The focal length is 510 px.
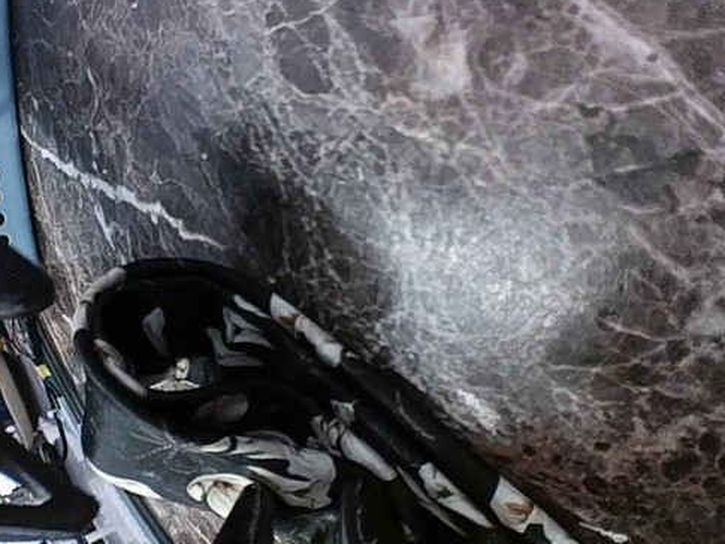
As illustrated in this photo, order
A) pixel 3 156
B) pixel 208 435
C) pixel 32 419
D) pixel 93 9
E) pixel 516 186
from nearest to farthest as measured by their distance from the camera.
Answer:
pixel 516 186
pixel 208 435
pixel 93 9
pixel 3 156
pixel 32 419

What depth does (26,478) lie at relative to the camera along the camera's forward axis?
129 mm

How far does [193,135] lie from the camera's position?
0.367ft

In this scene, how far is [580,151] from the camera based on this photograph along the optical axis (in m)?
0.06

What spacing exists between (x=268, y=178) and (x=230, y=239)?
2.3 centimetres

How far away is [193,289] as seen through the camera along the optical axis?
103mm

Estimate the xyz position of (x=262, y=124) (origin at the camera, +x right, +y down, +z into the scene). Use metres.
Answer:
(-0.019, -0.028, 0.094)

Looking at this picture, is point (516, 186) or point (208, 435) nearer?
point (516, 186)

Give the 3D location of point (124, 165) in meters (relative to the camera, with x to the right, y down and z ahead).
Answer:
(-0.074, -0.033, 0.145)

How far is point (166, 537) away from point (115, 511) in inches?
5.74

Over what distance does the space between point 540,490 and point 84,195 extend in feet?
0.62

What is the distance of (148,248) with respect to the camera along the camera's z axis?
150mm

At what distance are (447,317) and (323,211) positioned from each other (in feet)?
0.10

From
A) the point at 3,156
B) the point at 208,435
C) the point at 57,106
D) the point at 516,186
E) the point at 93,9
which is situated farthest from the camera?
the point at 3,156

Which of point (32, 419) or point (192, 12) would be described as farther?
point (32, 419)

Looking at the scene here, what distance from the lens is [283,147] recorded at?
0.09m

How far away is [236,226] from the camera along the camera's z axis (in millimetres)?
111

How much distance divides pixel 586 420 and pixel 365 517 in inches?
1.46

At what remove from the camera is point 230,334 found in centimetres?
10.5

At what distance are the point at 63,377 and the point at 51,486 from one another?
0.28m

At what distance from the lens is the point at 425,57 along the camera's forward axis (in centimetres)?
6.6

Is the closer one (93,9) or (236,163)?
(236,163)

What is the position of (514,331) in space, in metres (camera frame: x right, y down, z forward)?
(0.022, 0.008, 0.070)
